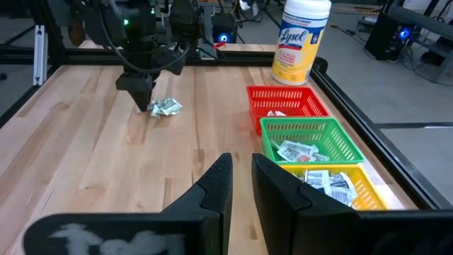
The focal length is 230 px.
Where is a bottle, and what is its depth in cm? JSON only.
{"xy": [306, 13], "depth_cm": 52.7}
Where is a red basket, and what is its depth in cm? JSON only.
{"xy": [293, 100], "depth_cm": 54.3}
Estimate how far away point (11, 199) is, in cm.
33.1
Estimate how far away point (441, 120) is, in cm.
218.6
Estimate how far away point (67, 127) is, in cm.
45.2
